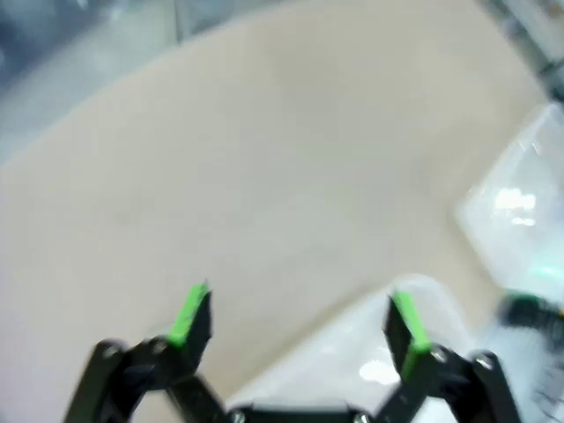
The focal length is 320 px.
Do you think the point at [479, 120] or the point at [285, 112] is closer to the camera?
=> The point at [285, 112].
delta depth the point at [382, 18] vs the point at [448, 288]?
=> Approximately 7.6 cm.
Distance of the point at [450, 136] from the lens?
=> Approximately 47.5 cm.
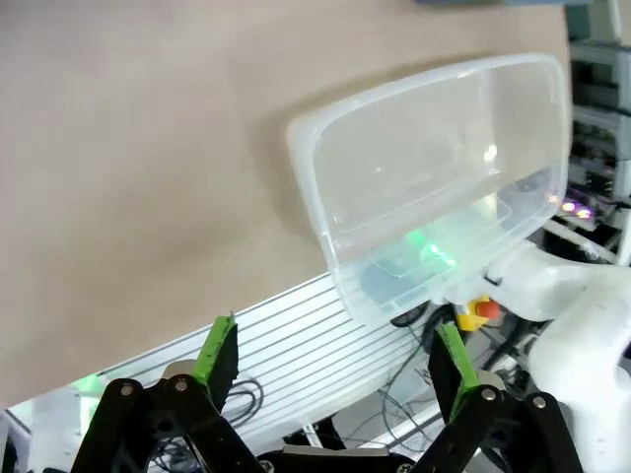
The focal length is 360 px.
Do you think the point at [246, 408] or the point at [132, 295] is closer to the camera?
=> The point at [132, 295].
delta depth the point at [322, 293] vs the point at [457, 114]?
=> Approximately 21.7 cm.
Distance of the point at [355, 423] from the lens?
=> Approximately 80.0 cm.
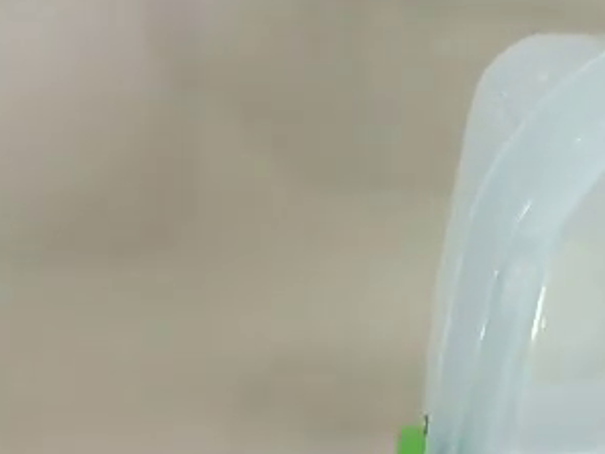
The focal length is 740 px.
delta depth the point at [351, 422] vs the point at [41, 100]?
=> Approximately 6.8 cm.
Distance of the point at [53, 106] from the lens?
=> Approximately 29.7 cm.
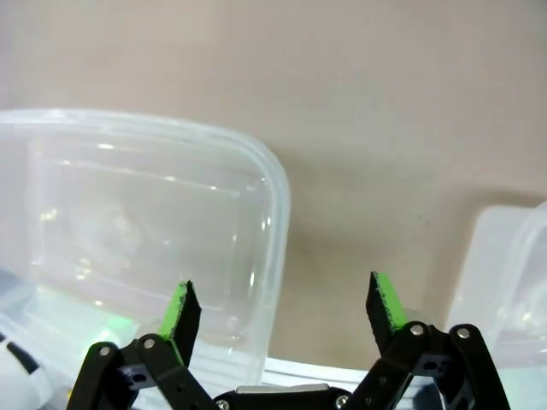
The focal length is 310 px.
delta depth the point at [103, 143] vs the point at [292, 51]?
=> Approximately 3.6 cm.
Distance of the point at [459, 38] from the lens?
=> Approximately 19.7 cm.
